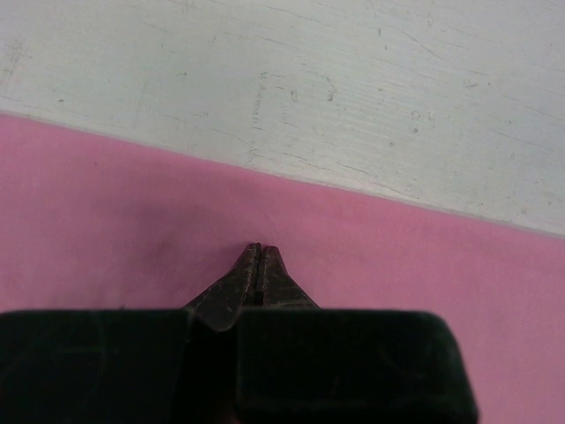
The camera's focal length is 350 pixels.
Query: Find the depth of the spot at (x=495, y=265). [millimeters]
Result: 164 mm
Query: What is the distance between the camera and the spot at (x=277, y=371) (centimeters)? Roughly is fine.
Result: 3 cm
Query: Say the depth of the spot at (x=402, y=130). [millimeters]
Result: 163 mm
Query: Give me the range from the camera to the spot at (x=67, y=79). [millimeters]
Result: 150 mm
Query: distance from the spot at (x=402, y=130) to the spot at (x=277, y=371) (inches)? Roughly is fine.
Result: 6 in
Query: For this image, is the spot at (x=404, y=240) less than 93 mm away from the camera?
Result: no
